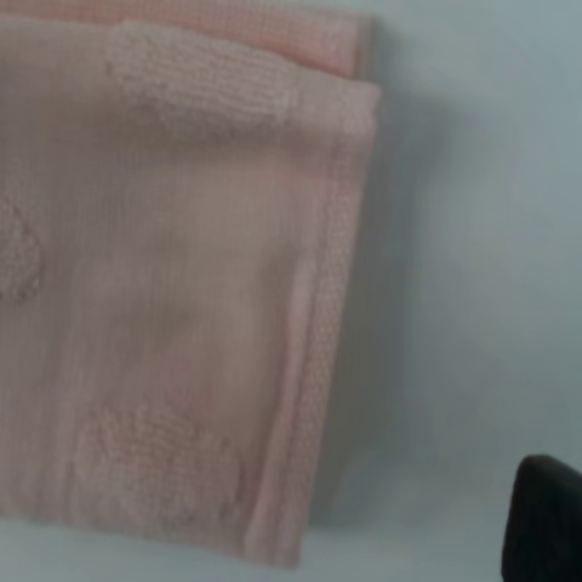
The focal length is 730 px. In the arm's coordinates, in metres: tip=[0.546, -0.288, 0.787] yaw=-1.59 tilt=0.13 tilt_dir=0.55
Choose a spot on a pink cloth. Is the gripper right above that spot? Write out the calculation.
Pink cloth: at (81, 227)
Where the gripper would land: (226, 369)
Offset right in the image ≈ -0.033 m
Offset up in the image ≈ 0.032 m
Image right, in the arm's axes = (cos(yaw), sin(yaw)) = (cos(-1.59), sin(-1.59)) = (-0.019, -1.000)
Image up, in the arm's axes = (-sin(yaw), cos(yaw)) = (1.000, -0.019)
Move = offset right · image right + offset up · image up = -0.033 · (-0.019, -1.000) + 0.032 · (1.000, -0.019) = (0.033, 0.032) m
New position = tip + move = (0.546, -0.288) + (0.033, 0.032) = (0.579, -0.256) m
Length of the move = √(0.033² + 0.032²) = 0.046 m
Lined up (within 0.02 m)? 0.046 ≥ 0.02, so no
